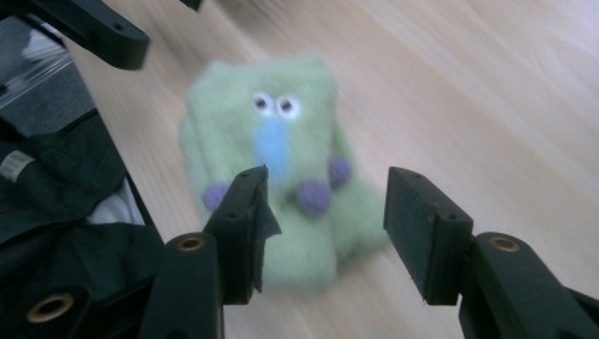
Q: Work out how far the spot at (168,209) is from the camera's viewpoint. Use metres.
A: ~0.180 m
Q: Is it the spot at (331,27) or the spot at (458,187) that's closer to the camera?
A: the spot at (458,187)
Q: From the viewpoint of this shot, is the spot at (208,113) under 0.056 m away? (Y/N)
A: N
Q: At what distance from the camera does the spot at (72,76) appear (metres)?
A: ~1.078 m
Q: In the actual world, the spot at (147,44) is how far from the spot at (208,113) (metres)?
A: ~0.038 m
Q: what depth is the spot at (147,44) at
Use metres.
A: ~0.131 m
